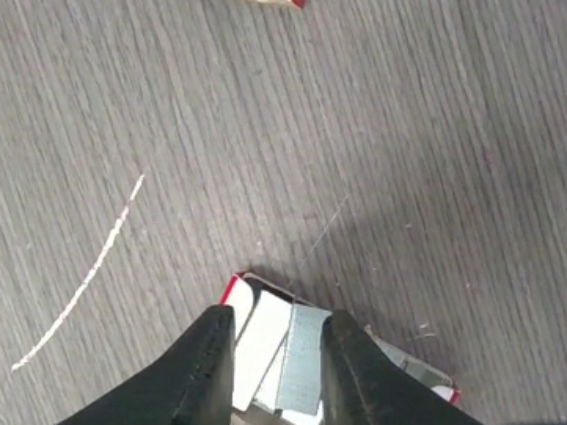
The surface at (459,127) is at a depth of nineteen centimetres.
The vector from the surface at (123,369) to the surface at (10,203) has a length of six centimetres.
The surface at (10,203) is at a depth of twenty-two centimetres.
